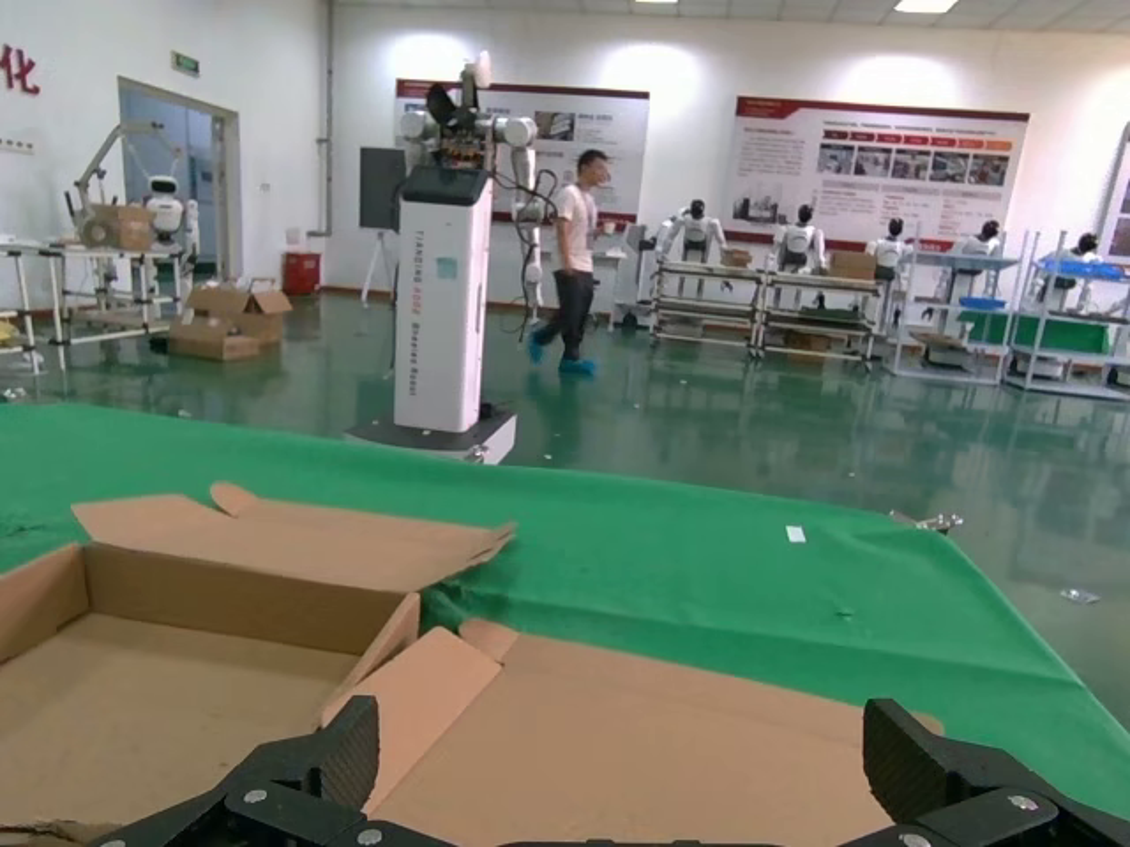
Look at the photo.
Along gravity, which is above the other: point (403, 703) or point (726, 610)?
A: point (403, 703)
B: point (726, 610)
A

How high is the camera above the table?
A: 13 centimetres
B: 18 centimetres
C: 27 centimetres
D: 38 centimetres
C

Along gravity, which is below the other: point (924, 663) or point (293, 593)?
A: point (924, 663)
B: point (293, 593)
A

